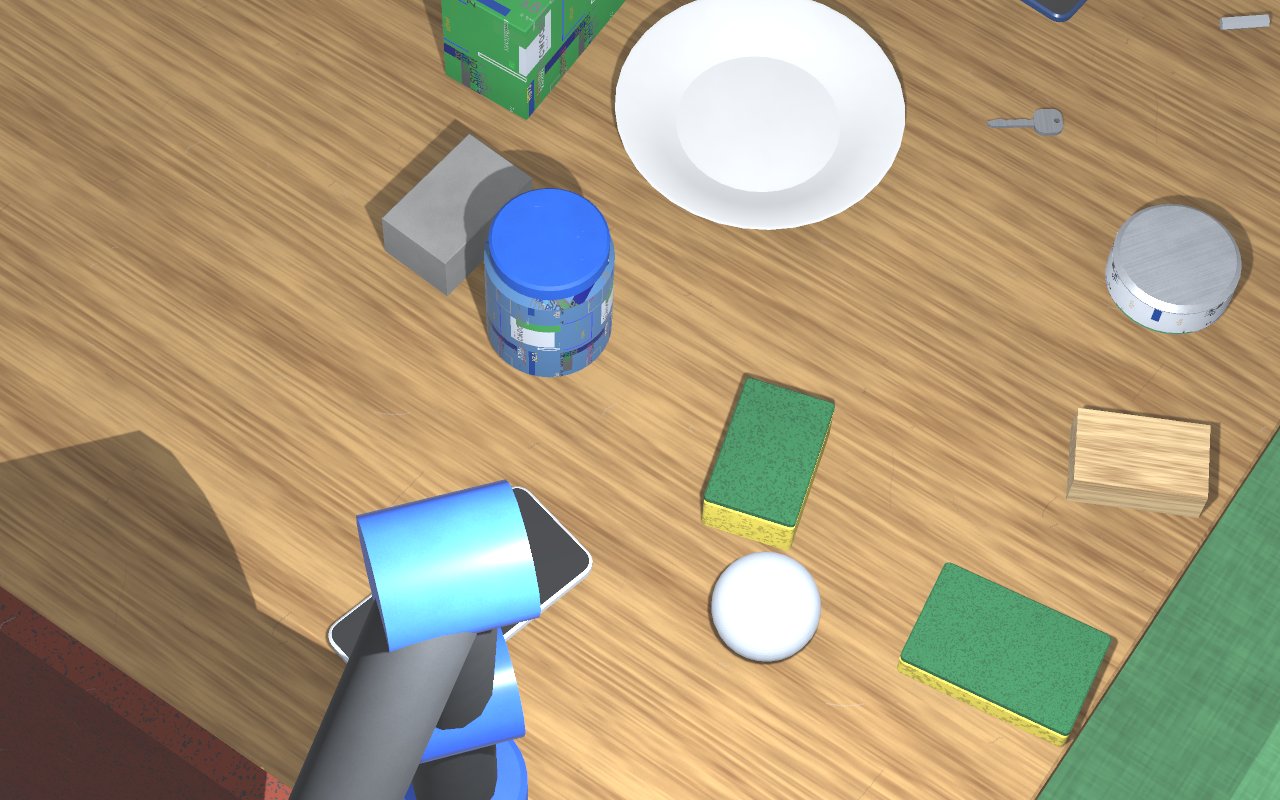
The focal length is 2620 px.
> How far does the ball @ (766, 606) lie from the point of view of this shot, in cm? Digits only.
156
> How far does the spot at pixel (580, 293) lie from the point of view of this shot, in cm? Digits only.
163
> How far does the box @ (452, 213) lie from the point of view of this shot, in cm? Digits only.
171
